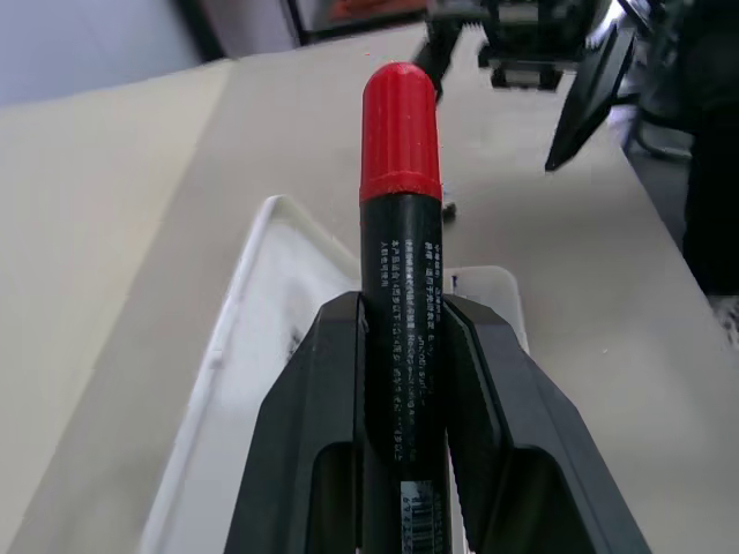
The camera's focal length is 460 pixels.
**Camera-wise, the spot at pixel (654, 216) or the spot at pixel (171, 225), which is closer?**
The spot at pixel (654, 216).

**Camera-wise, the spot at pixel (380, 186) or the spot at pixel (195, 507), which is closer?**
The spot at pixel (380, 186).

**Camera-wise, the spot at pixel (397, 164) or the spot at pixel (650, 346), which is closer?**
The spot at pixel (397, 164).

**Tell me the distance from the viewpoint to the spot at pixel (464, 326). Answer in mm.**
81 millimeters.

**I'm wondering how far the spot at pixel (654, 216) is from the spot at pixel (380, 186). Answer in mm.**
296 millimeters.

